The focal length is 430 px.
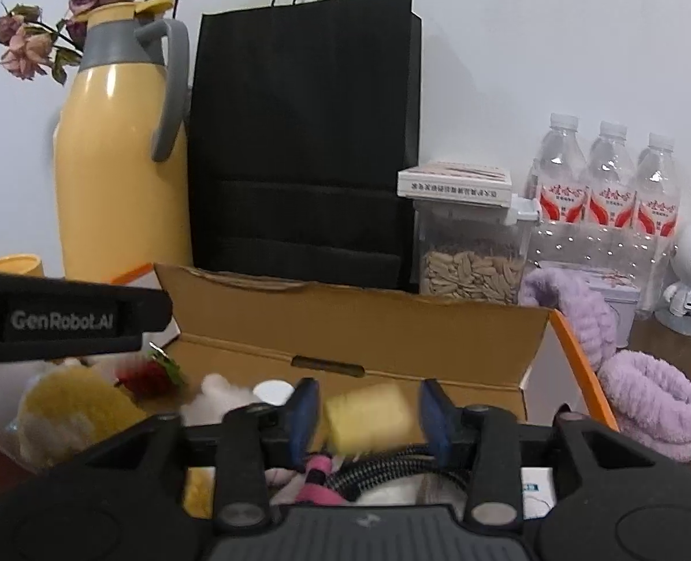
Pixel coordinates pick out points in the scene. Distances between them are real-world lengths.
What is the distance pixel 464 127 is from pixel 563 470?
0.462m

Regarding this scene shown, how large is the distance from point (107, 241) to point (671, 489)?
1.286 ft

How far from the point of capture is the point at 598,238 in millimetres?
414

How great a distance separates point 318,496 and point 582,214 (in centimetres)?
40.1

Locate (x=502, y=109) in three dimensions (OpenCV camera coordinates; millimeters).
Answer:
(180, -200, 448)

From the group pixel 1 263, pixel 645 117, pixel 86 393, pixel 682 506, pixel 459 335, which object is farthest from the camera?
pixel 645 117

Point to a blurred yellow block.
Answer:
(370, 419)

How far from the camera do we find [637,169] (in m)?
0.405

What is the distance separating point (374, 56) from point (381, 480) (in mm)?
352

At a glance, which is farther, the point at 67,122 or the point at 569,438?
the point at 67,122

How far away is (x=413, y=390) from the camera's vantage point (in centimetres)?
30.1

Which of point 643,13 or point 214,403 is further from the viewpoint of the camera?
point 643,13

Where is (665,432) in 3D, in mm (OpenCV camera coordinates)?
(193, 92, 195)

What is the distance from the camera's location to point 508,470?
0.067 metres

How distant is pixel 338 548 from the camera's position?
4.8 cm

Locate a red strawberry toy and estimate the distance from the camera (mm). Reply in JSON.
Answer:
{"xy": [153, 376], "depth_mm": 264}

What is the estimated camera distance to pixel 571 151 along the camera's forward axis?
1.354ft

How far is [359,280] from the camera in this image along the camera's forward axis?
0.432 meters

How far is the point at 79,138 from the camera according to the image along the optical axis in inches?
12.08
